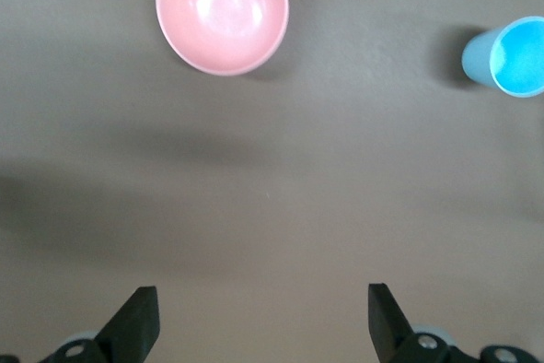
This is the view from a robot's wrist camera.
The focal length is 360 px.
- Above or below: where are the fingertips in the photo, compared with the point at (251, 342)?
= Above.
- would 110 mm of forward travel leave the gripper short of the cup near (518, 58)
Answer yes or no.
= Yes.
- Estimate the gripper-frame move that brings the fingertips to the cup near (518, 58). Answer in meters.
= right: 0.276, up: 0.146, forward: 0.255
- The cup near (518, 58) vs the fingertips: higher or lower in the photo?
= Higher.
